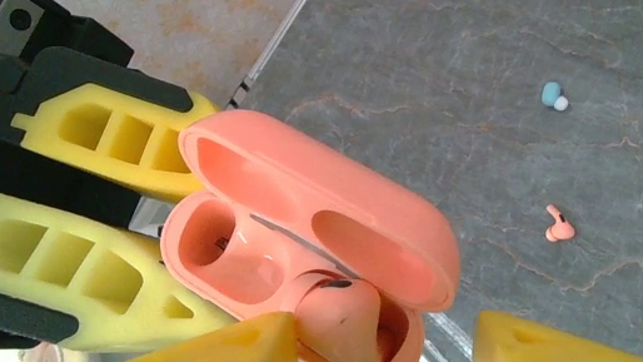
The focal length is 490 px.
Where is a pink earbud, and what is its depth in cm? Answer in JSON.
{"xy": [338, 311], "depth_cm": 8.8}
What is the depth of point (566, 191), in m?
0.405
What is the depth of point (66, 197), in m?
0.141
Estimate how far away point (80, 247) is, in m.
0.109
